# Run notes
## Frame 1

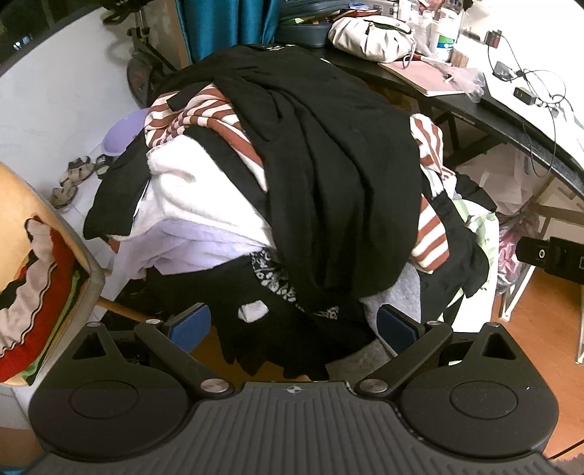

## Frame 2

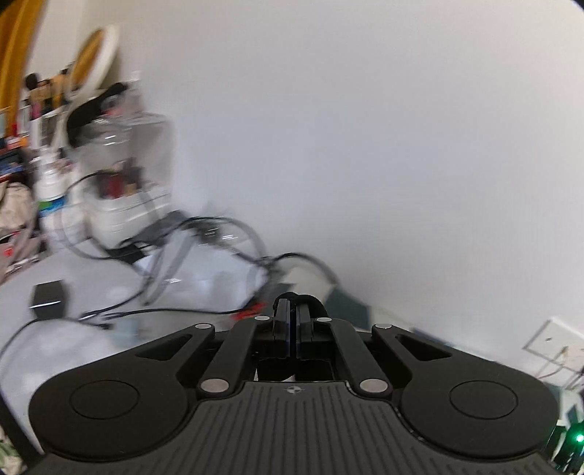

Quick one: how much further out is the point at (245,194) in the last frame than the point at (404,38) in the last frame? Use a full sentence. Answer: The depth of the point at (245,194) in the last frame exceeds that of the point at (404,38) in the last frame by 0.219 m.
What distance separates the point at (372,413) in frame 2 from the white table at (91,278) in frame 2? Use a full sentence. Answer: Between the point at (372,413) in frame 2 and the white table at (91,278) in frame 2, the distance is 0.467 m.
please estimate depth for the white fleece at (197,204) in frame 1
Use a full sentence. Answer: Along the camera's viewing axis, the white fleece at (197,204) in frame 1 is 0.331 m out.
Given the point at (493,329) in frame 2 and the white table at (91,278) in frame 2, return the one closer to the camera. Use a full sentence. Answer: Weighing the point at (493,329) in frame 2 against the white table at (91,278) in frame 2 for camera distance, the nearer is the white table at (91,278) in frame 2.
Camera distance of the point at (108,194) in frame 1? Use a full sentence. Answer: The camera sees the point at (108,194) in frame 1 at a depth of 0.436 m.
